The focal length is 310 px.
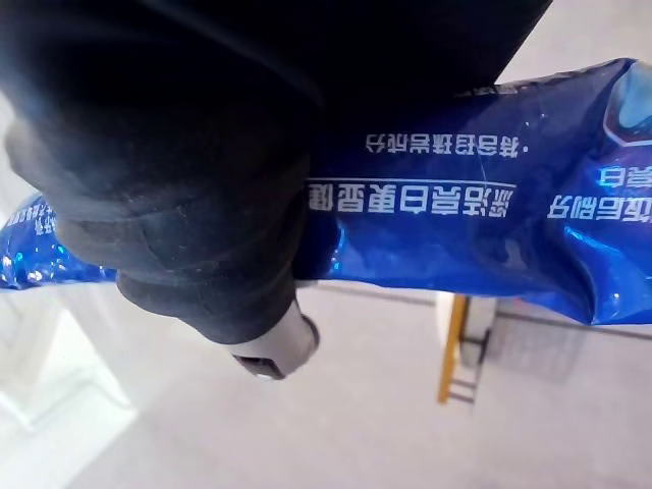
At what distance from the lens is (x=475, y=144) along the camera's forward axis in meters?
0.079

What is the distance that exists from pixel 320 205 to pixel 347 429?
718 mm

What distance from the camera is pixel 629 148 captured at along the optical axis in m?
0.067

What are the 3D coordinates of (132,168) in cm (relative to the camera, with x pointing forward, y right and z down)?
(4.6, -2.8, -1.3)

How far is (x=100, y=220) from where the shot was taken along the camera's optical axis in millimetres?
54

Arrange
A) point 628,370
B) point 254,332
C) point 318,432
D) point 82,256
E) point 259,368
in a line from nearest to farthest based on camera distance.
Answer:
1. point 82,256
2. point 254,332
3. point 259,368
4. point 628,370
5. point 318,432

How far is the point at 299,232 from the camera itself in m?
0.077

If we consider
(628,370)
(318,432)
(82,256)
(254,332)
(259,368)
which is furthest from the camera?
(318,432)

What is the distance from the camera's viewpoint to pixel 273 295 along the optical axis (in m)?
0.081

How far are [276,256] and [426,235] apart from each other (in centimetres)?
4.0

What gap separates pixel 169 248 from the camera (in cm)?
6.2

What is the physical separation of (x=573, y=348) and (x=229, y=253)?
21.39 inches

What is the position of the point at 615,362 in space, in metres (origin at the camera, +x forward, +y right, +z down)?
(0.427, 0.419, 0.149)

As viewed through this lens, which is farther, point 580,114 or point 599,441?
point 599,441

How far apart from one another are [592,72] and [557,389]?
21.44 inches

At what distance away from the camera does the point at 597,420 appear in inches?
18.23

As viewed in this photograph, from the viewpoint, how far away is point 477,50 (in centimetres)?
7.3

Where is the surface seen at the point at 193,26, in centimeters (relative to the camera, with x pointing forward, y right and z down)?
(3.2, -1.3, -2.4)

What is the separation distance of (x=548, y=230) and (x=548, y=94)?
0.109 ft

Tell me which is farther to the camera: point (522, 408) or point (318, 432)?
point (318, 432)

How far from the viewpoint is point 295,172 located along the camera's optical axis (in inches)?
2.61

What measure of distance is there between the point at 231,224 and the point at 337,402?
26.92 inches
